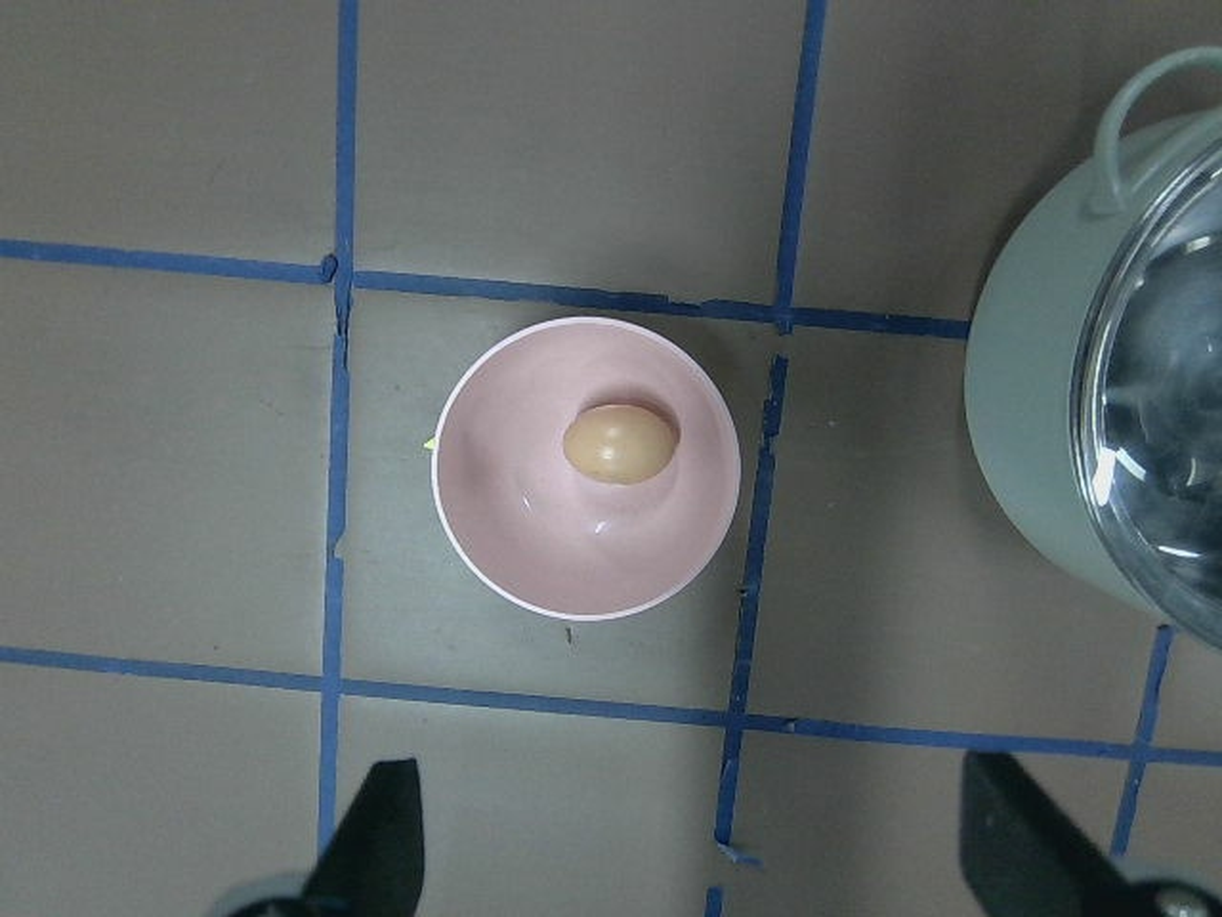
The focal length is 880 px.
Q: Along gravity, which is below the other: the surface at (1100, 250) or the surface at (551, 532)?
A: The surface at (551, 532).
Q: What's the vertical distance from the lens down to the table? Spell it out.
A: Nineteen inches.
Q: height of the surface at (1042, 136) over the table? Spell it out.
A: Zero inches.
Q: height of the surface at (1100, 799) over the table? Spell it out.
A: Zero inches.
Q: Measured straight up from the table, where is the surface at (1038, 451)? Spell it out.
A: Four inches.
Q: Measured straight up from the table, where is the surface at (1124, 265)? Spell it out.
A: Five inches.
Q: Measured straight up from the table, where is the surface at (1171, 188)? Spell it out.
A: Five inches.
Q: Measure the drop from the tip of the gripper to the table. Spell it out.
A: Thirteen inches.
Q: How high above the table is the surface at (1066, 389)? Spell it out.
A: Five inches.
